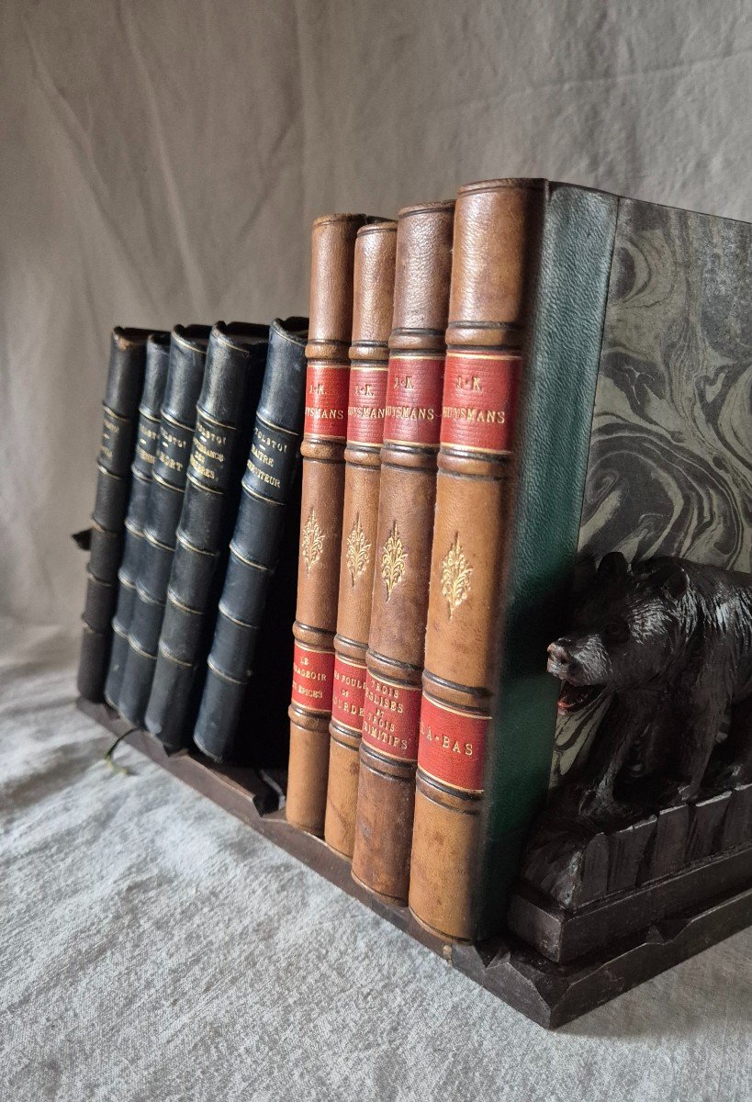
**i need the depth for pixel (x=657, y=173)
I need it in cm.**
53.7

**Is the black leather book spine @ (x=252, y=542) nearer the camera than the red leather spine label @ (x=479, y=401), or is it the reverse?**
red leather spine label

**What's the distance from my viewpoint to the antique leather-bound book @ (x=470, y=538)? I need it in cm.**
39.2

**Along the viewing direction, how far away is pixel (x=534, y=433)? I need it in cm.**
38.5

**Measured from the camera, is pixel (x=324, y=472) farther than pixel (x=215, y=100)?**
no

